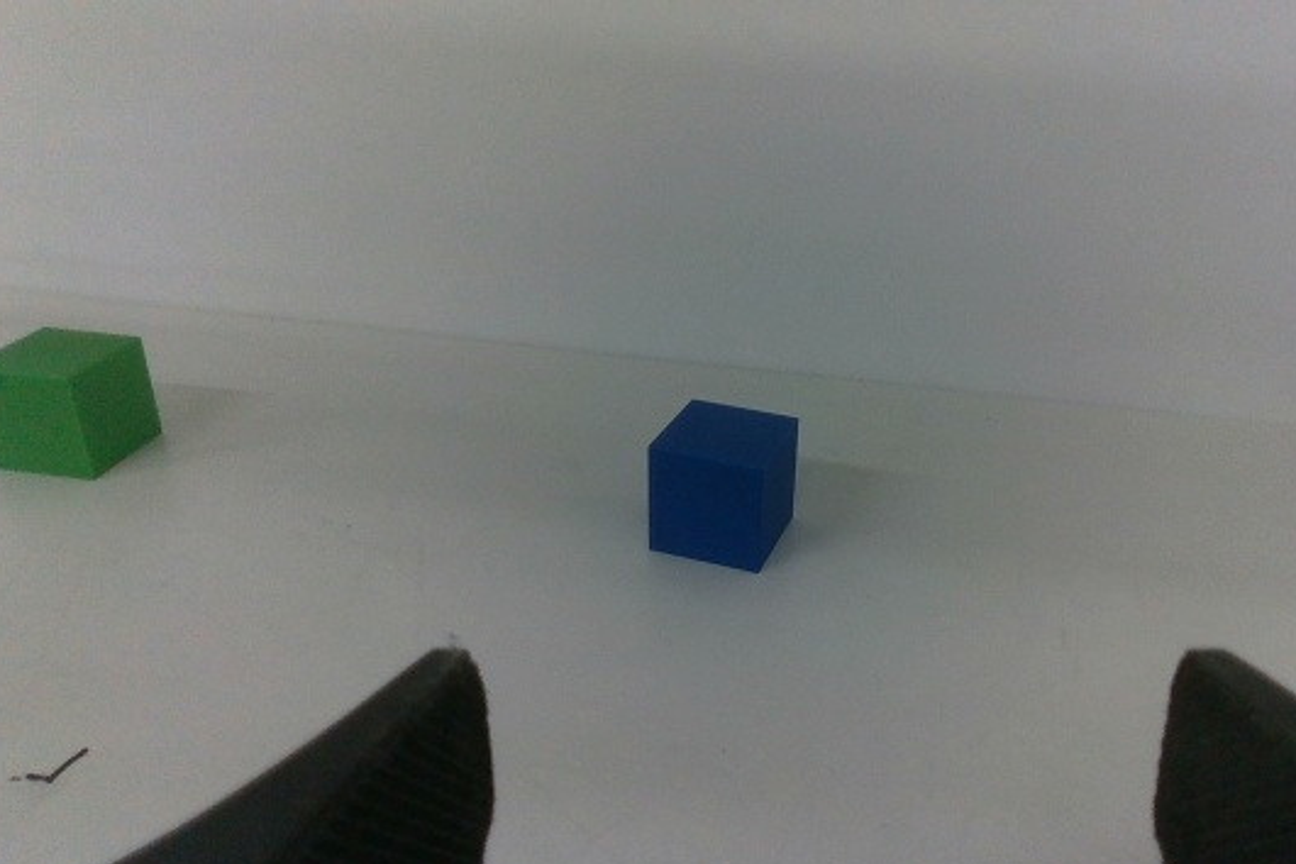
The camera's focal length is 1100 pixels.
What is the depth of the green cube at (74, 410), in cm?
53.5
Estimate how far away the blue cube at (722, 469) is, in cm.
47.9
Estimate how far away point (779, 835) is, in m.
0.334
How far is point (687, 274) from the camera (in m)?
0.633
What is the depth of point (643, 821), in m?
0.337
